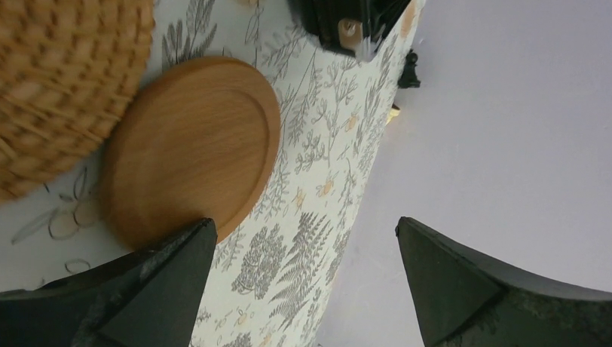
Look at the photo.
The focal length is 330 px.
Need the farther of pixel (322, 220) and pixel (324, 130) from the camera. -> pixel (322, 220)
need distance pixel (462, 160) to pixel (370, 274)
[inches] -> 7.4 inches
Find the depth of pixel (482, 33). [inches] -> 11.6 inches
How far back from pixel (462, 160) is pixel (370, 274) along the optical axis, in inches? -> 3.7 inches
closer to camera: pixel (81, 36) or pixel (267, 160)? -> pixel (81, 36)
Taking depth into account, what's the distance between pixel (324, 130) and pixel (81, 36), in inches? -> 6.4 inches
